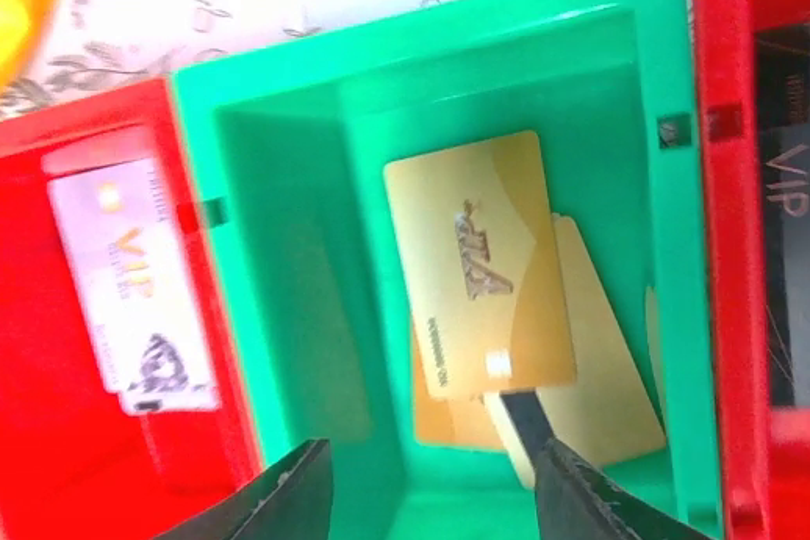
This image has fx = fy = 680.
**Question:** Want the credit card at (x=122, y=243) farther from the image centre? Push it from which side, right or left?
**Answer:** right

**Question:** If a wiper moved rightward across the whole photo, which would it pass later, the gold card at (x=471, y=219) or the credit card at (x=122, y=243)?
**Answer:** the gold card

